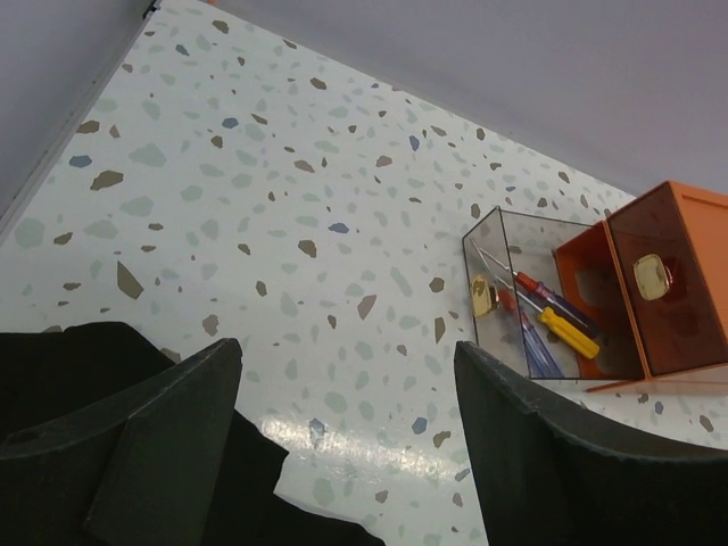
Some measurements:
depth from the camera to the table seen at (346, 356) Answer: 374 millimeters or so.
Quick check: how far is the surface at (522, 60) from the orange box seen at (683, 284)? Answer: Roughly 303 millimeters.
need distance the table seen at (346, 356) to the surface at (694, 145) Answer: It comes to 532 millimeters.
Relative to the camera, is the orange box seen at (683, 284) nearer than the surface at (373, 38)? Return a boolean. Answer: true
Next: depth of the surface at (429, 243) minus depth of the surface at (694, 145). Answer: Estimated -111 millimeters.
